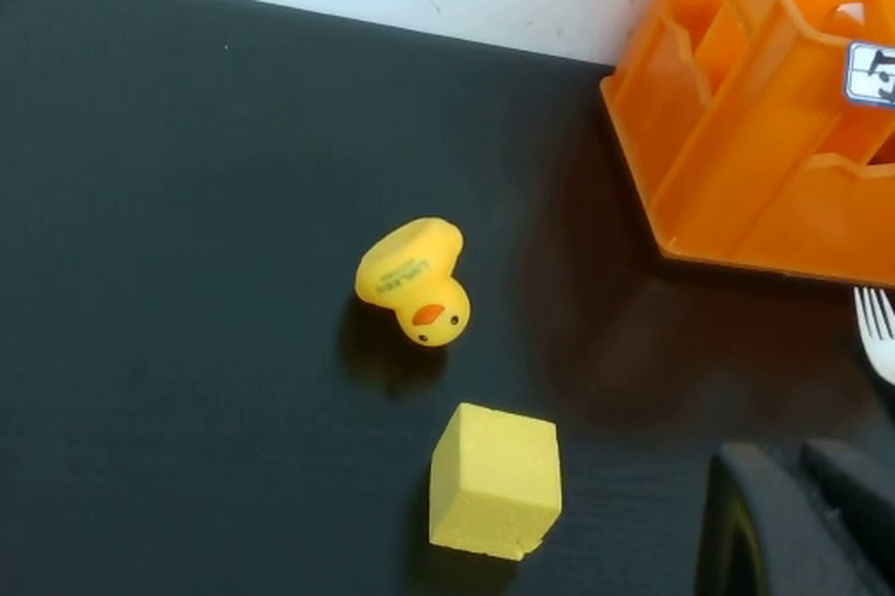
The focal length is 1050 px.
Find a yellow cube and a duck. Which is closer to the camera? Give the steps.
Yellow cube: at (496, 501), depth ~ 35.7 cm
Duck: at (404, 275), depth ~ 42.2 cm
Depths: 35.7 < 42.2
Closer to the camera: yellow cube
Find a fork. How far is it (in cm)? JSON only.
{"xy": [890, 353], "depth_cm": 52.2}
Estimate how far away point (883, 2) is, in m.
0.505
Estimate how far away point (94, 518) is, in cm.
35.2
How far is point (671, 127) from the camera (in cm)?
53.7
